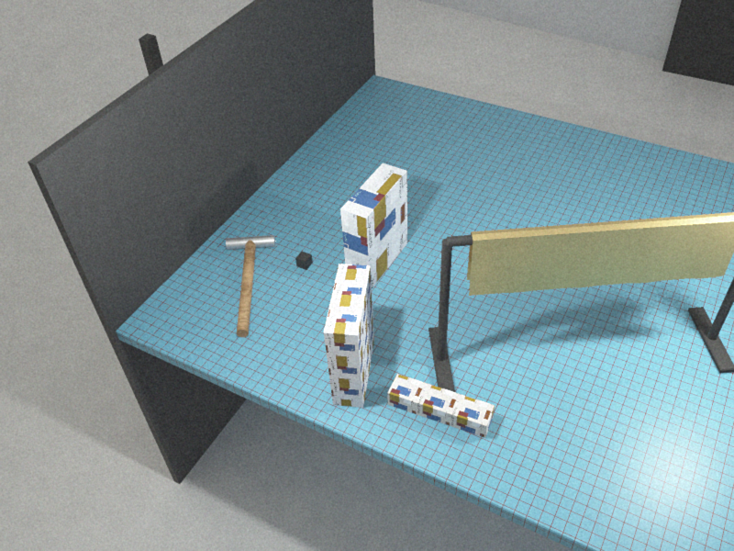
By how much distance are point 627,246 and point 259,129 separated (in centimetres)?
92.4

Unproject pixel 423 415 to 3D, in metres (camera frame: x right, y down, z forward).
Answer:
(0.103, 0.256, 1.326)

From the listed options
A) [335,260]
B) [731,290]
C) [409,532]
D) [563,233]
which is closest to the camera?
[563,233]

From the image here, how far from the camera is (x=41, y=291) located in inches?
97.69

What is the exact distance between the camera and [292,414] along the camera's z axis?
4.449ft

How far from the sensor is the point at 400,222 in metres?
1.578

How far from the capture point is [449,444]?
1286 millimetres

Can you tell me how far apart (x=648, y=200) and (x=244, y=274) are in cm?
96.7

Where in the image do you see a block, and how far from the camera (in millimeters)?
(304, 260), 1597 millimeters

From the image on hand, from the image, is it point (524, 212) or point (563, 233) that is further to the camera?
point (524, 212)

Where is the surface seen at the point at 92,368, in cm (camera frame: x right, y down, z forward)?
(-84.8, 28.7, 223.6)

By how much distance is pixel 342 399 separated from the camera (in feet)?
4.386

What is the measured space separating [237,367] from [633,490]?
75.5cm

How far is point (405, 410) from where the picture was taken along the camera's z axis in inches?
52.65

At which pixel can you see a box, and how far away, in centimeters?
(350,335), 120.3 centimeters

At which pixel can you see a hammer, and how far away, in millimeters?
(248, 275), 1573 millimeters

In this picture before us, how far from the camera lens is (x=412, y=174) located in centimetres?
183.8

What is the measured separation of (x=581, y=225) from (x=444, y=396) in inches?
15.26

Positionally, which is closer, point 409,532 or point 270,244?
point 270,244

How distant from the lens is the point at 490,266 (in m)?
1.222
